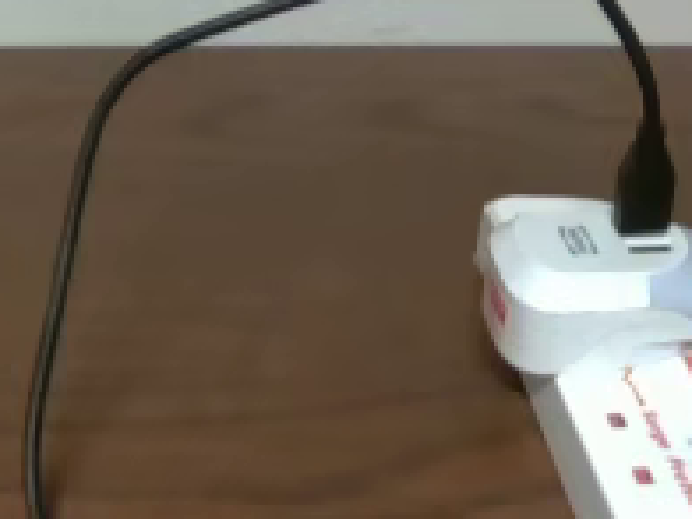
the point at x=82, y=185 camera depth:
451mm
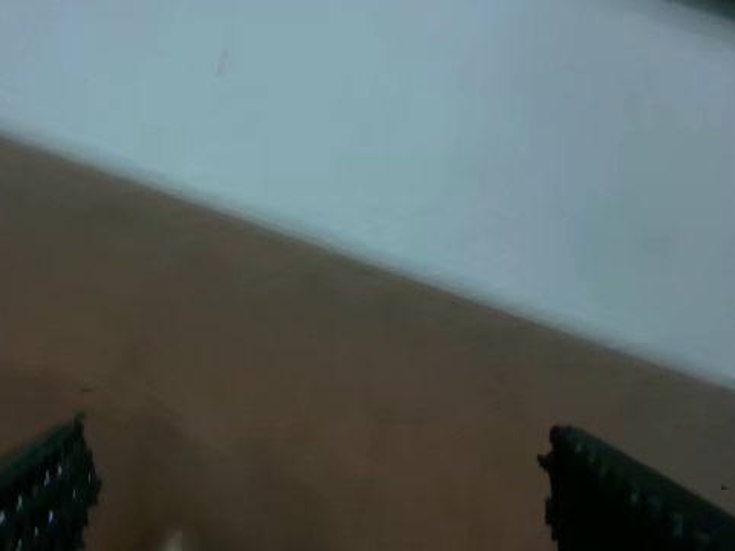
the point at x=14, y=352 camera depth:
301mm
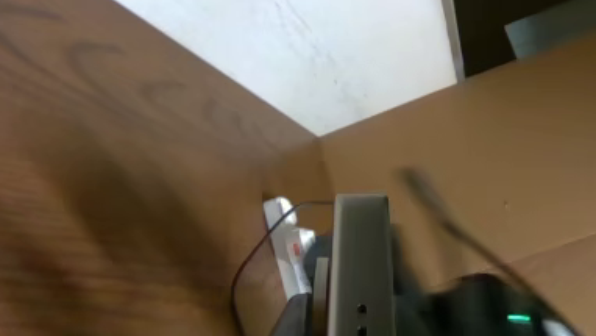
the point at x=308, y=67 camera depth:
874mm
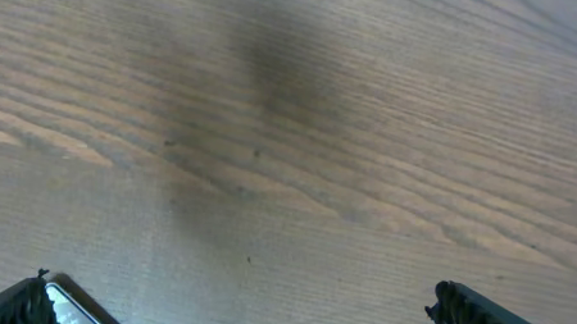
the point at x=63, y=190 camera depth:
258mm
